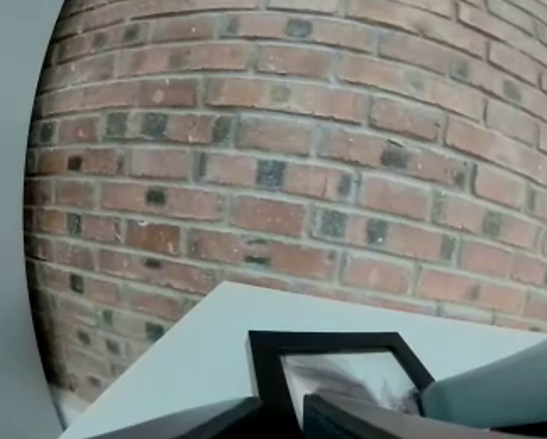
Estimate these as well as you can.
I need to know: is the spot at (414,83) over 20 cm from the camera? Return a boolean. True
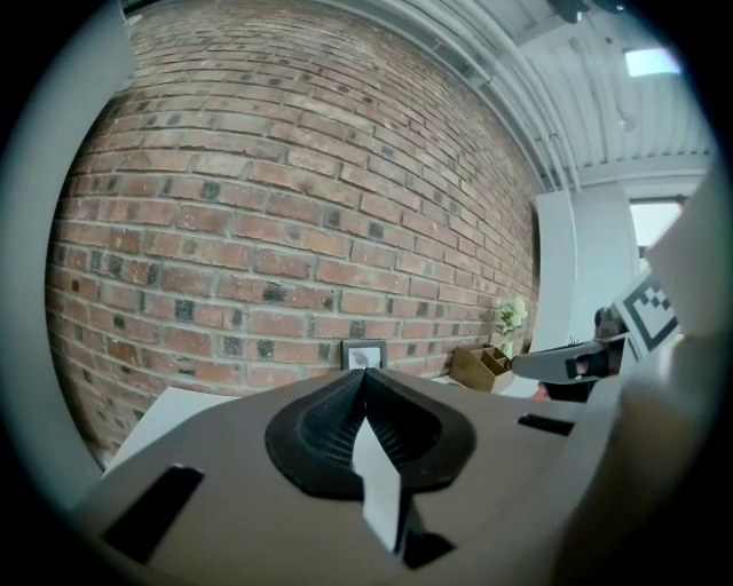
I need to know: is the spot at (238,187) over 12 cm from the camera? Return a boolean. True
